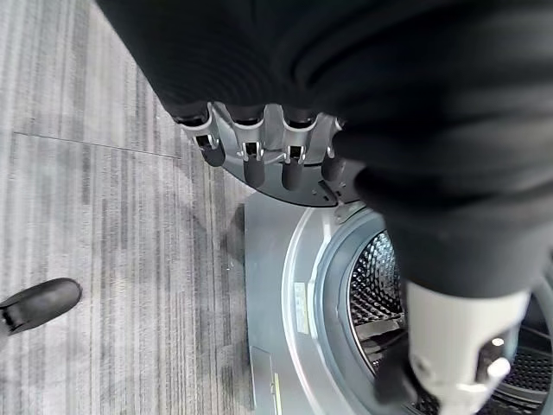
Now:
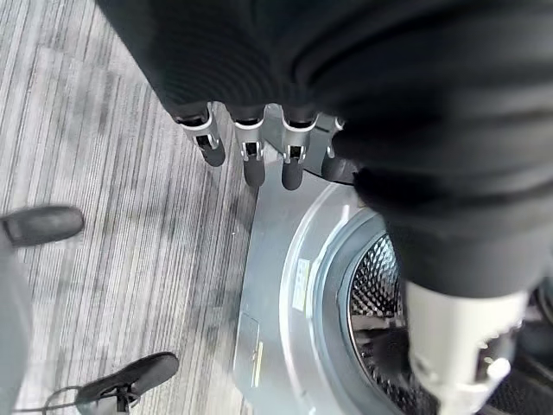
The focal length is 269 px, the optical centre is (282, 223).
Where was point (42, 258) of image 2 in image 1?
[46, 336]
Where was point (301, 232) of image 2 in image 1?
[291, 257]
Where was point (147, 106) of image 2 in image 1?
[125, 169]
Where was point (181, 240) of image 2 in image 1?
[178, 288]
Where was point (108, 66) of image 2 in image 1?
[83, 138]
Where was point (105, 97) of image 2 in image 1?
[85, 168]
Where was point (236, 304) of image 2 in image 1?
[244, 339]
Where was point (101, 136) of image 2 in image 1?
[86, 204]
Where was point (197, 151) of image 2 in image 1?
[179, 200]
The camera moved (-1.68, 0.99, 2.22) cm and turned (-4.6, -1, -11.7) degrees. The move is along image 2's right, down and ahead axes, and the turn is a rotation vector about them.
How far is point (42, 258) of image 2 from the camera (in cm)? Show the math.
Same point in image 1: (46, 336)
Lens distortion: small
With the camera's turn undone = (46, 336) rotated by (4.6, 1, 11.7) degrees = (44, 263)
Disparity in y = 263 - 258 = 5 px, too small to triangulate
Depth by eye ≈ 46.9 cm
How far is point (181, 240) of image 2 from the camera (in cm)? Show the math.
Same point in image 1: (178, 288)
Lens distortion: small
With the camera's turn undone = (178, 288) rotated by (4.6, 1, 11.7) degrees = (176, 244)
Disparity in x = 176 - 181 = -5 px, too small to triangulate
Depth by eye ≈ 58.8 cm
